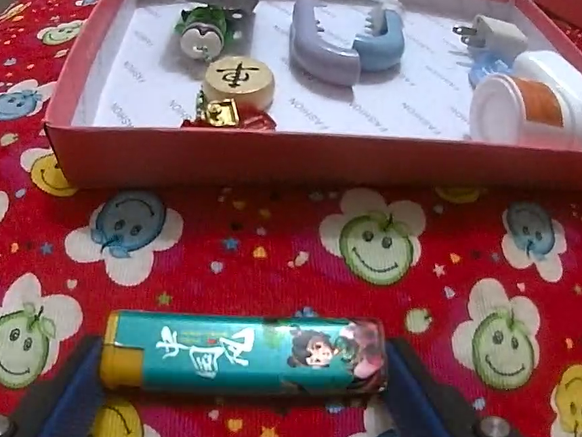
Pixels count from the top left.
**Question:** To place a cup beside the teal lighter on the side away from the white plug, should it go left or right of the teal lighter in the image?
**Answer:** Left

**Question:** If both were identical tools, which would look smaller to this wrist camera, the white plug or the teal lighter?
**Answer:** The white plug

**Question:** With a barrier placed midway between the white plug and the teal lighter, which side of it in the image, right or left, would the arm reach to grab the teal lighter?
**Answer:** Left

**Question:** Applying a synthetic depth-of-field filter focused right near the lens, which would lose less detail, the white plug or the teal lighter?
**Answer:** The teal lighter

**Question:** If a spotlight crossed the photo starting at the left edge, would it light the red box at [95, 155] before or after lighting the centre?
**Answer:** Before

